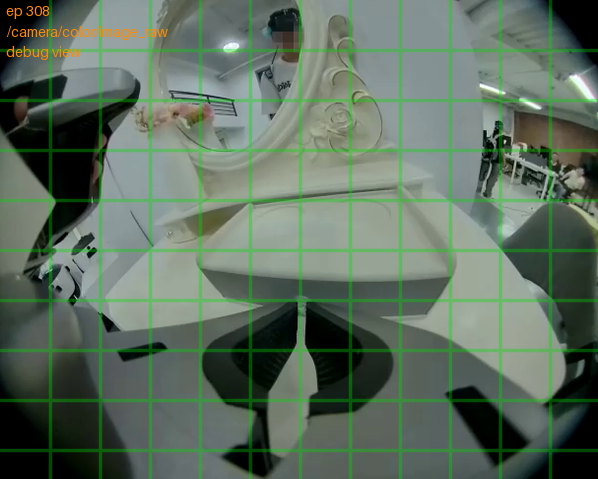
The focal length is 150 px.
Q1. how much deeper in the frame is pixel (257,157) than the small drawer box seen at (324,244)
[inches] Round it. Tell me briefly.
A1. Around 7 inches, I think.

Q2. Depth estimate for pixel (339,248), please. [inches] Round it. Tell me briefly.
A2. Its depth is about 5 inches.

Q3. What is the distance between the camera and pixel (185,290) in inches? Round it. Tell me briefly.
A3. I'd estimate 9 inches.

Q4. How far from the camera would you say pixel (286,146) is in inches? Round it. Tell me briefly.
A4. 12 inches, roughly.

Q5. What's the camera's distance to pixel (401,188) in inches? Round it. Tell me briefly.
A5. Roughly 6 inches from the viewpoint.

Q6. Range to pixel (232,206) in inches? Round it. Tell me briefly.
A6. Somewhere near 13 inches.

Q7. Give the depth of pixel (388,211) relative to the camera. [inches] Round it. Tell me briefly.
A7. It's roughly 6 inches from the lens.

